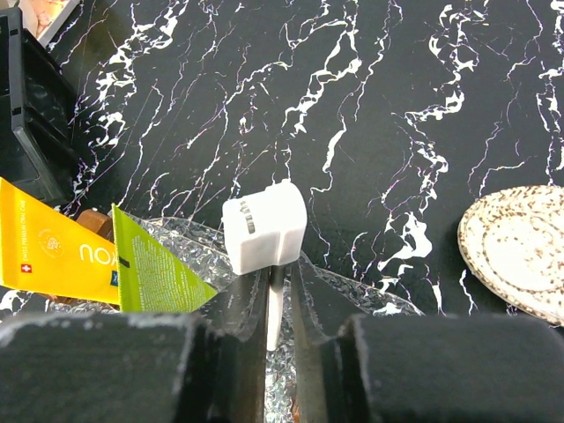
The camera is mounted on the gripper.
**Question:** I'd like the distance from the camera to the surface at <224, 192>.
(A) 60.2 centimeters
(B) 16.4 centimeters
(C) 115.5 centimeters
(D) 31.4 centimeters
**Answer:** D

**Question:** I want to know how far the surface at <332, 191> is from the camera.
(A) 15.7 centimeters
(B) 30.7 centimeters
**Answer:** B

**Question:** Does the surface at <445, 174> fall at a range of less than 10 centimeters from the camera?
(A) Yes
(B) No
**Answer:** B

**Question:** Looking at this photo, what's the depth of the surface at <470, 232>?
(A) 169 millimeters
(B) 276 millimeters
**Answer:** B

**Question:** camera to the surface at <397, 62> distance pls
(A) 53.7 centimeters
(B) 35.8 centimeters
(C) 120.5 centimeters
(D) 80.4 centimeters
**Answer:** B

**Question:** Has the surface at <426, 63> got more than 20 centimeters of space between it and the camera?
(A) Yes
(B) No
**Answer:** A

